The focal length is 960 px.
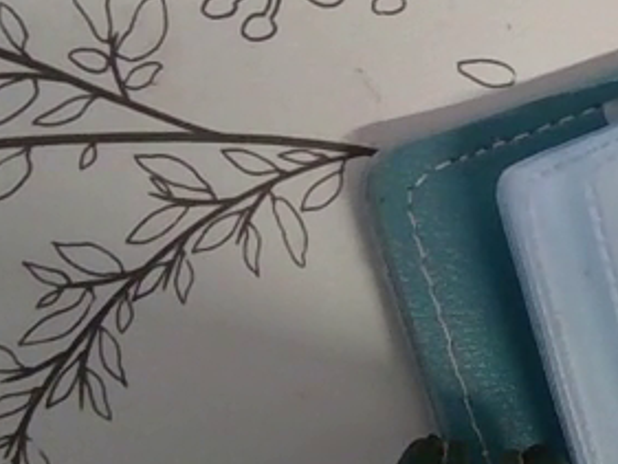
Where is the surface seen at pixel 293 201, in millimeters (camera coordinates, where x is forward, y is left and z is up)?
(95, 1, 3)

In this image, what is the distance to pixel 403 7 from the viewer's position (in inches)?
3.81

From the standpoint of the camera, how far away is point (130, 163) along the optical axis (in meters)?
0.090

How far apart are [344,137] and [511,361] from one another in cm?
2.8

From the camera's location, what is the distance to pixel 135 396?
0.300 feet

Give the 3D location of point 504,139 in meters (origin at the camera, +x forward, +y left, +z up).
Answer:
(0.099, -0.021, 0.010)

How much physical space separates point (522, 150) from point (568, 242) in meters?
0.012

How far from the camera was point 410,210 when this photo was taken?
0.095m

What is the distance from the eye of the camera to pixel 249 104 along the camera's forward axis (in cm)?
9.3

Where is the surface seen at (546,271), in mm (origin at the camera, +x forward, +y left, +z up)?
(89, -23, -4)

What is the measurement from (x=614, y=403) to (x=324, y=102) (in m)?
0.041

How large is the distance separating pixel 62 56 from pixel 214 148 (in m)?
0.016

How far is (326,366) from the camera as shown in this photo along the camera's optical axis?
9.6 cm

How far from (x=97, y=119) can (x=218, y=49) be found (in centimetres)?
1.3

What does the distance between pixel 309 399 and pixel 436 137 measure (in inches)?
1.14

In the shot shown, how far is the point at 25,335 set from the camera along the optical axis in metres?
0.089

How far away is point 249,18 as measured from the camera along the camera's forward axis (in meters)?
0.093

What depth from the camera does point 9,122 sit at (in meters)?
0.087
